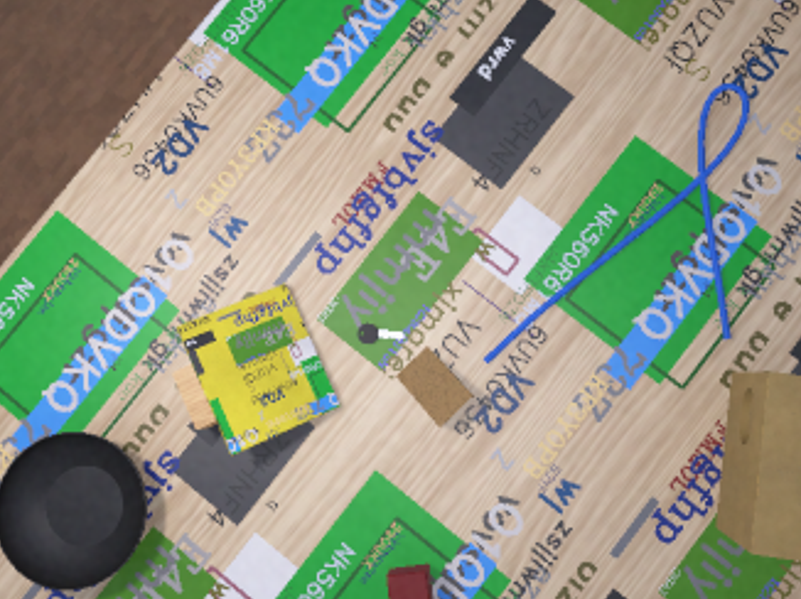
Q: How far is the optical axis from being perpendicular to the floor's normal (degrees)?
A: Roughly 83 deg
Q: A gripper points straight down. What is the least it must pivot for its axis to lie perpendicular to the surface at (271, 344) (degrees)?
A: Roughly 22 deg
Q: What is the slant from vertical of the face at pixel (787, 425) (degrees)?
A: Roughly 90 deg
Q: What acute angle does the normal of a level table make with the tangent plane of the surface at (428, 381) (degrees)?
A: Roughly 65 deg
